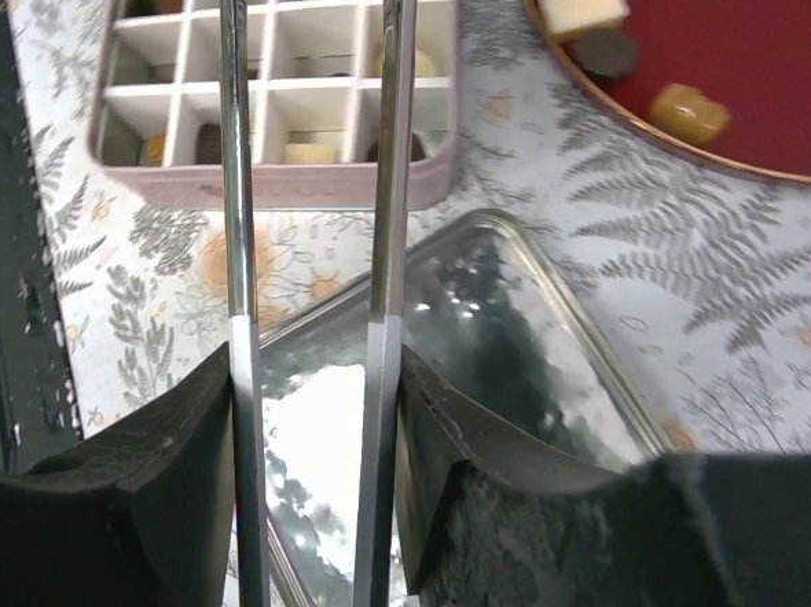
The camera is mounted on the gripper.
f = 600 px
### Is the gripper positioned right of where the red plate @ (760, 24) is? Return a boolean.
false

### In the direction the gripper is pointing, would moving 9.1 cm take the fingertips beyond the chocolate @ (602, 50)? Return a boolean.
false

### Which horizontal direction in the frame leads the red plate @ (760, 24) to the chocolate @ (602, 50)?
left

